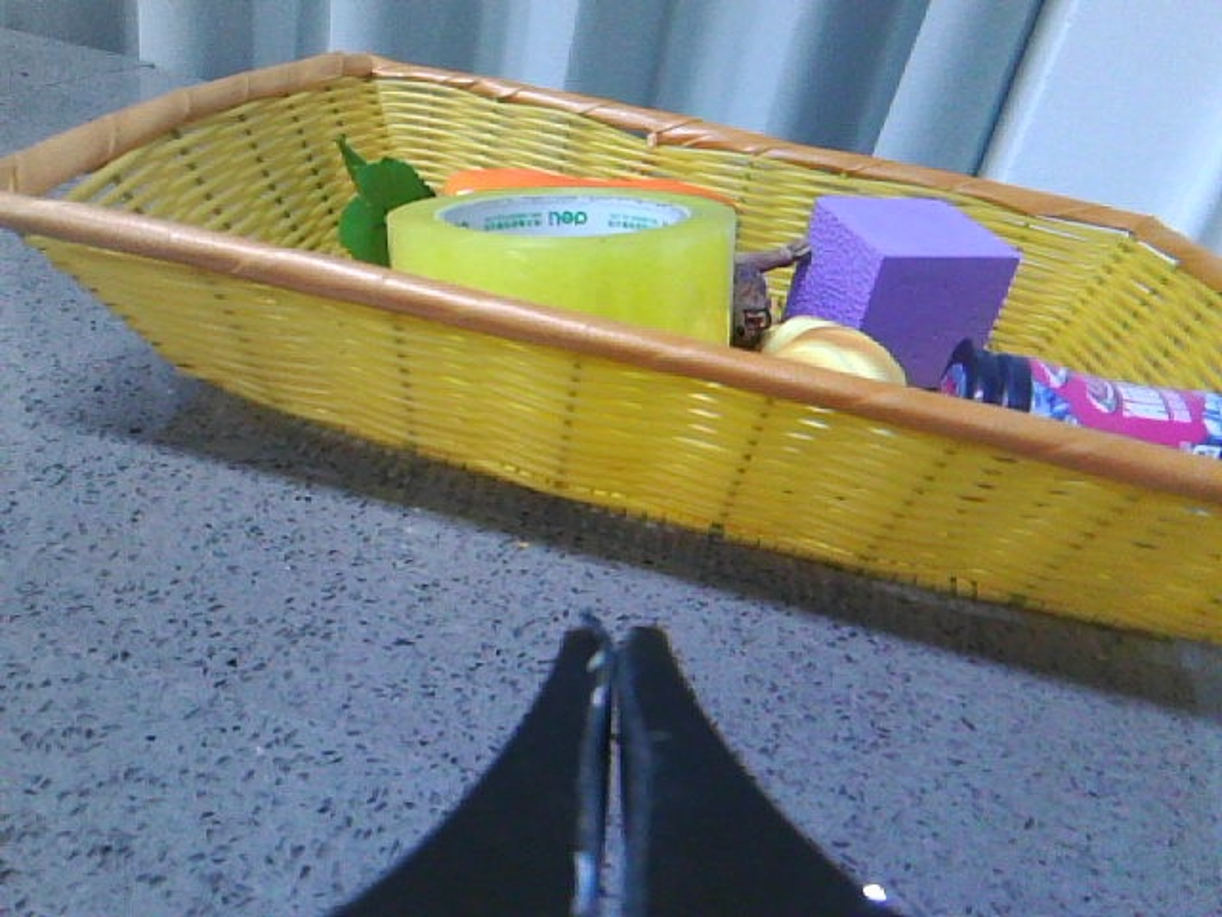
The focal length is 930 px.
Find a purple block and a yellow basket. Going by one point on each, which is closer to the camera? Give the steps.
Purple block: at (905, 283), depth ≈ 34.5 cm
Yellow basket: at (571, 432), depth ≈ 23.9 cm
Compare the depths: 23.9 < 34.5
Answer: yellow basket
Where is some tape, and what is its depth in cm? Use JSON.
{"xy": [564, 260], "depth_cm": 25.1}
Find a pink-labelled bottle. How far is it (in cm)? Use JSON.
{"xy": [1096, 402], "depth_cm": 27.3}
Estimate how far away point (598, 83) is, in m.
0.618
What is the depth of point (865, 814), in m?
0.194
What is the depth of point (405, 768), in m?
0.183
